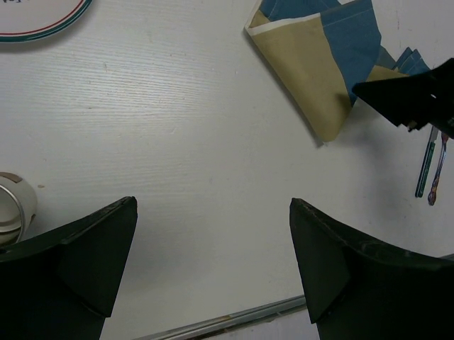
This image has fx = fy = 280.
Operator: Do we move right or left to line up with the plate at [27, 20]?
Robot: That's left.
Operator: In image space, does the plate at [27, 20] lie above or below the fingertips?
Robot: The plate at [27, 20] appears above the fingertips in the shot.
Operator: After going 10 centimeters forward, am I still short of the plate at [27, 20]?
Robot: yes
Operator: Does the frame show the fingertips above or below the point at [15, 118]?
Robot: In the frame, the fingertips are below the point at [15, 118].
